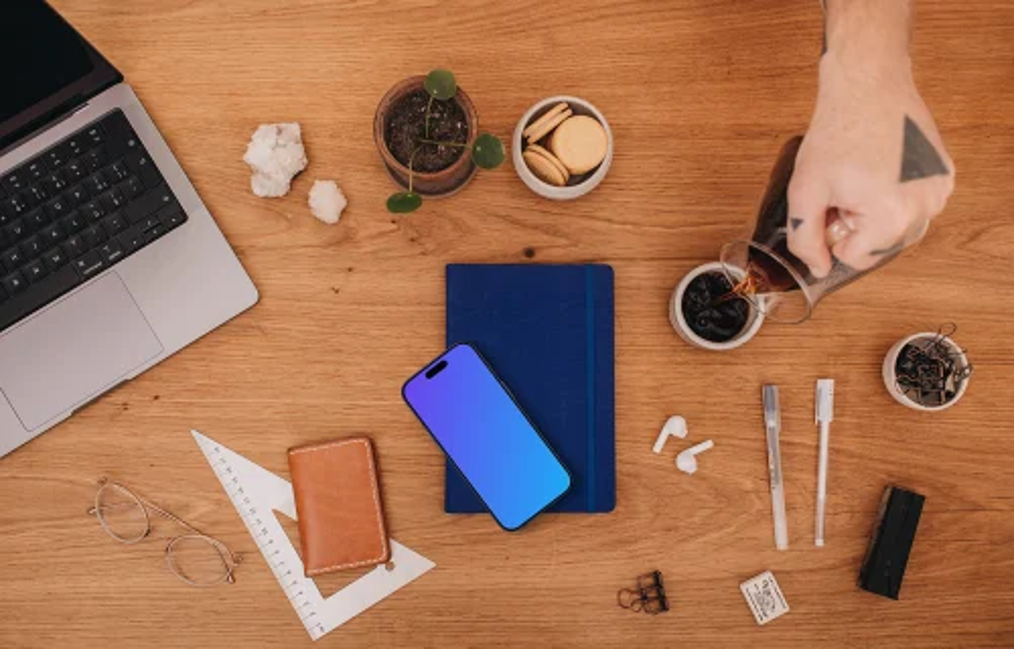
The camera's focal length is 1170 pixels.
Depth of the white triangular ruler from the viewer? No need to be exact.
965 millimetres.

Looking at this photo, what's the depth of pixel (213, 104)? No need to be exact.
986 millimetres.

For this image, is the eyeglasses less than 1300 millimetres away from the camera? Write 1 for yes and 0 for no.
1

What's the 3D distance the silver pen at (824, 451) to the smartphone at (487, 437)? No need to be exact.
277 millimetres.

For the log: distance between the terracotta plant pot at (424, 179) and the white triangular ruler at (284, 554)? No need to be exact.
328 millimetres.

